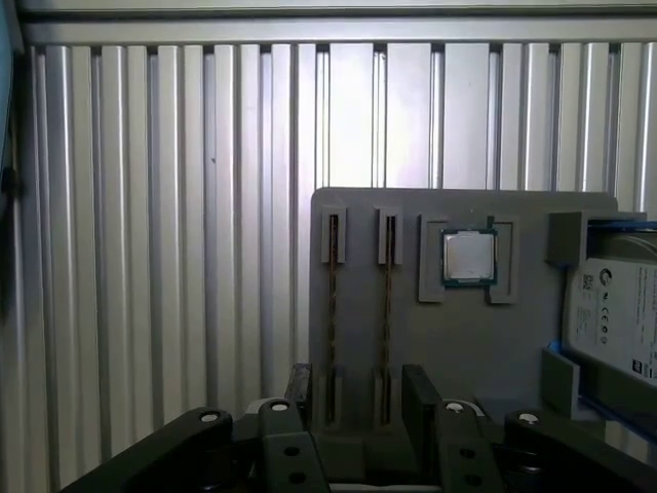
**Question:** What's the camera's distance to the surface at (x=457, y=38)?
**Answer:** Approximately 27.3 cm.

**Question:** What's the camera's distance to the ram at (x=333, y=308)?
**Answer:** Approximately 27.6 cm.

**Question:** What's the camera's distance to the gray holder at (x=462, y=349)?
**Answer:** Approximately 27.6 cm.

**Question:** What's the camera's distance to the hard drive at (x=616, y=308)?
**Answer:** Approximately 21.9 cm.

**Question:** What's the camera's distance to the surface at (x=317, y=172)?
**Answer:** Approximately 27.9 cm.

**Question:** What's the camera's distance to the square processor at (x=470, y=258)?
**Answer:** Approximately 26.1 cm.

